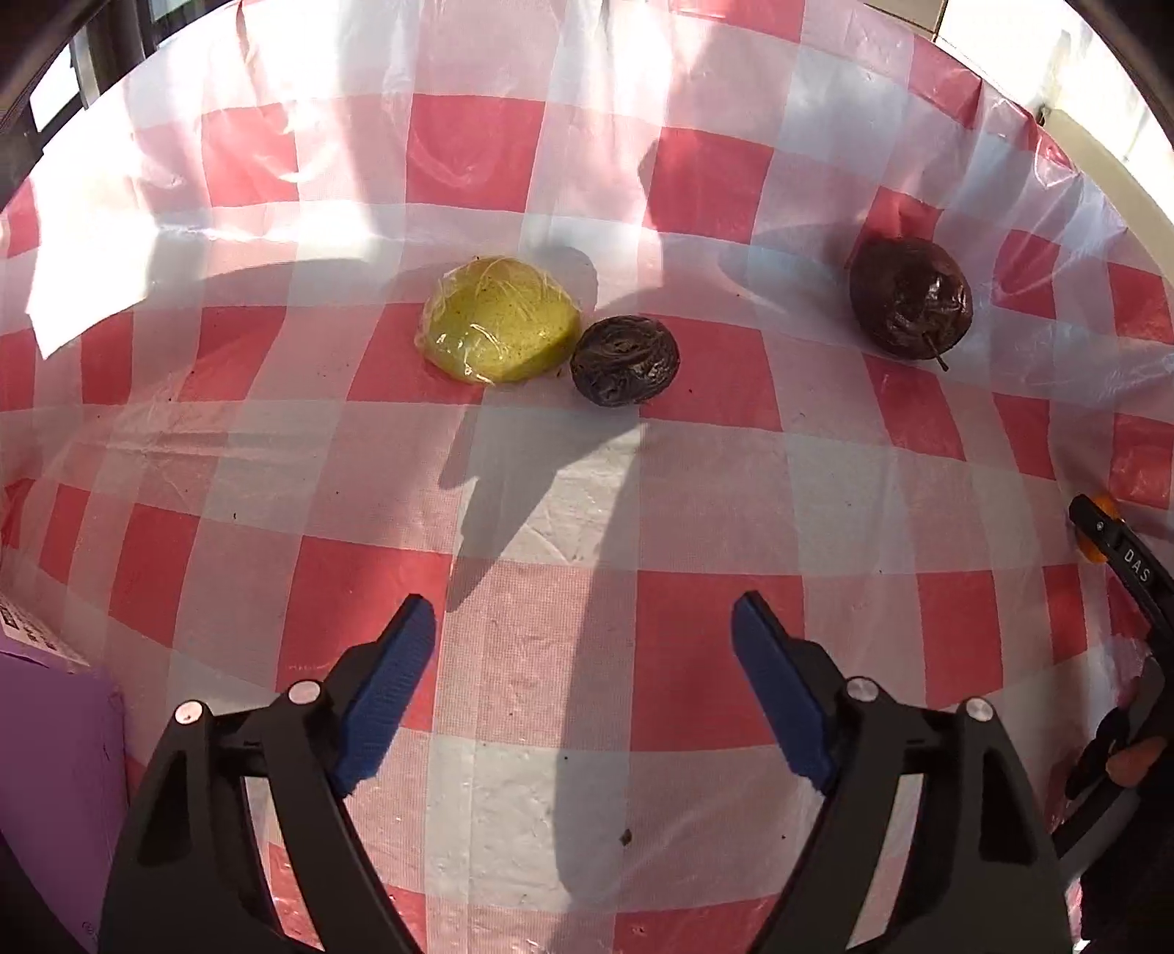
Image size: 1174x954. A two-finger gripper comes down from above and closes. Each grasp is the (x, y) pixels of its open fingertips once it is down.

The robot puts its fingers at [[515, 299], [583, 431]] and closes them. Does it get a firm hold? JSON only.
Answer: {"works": false, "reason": "slips"}

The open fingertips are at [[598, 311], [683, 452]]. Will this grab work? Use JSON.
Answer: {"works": true}

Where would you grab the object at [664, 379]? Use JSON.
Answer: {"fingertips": [[521, 418], [700, 351]]}

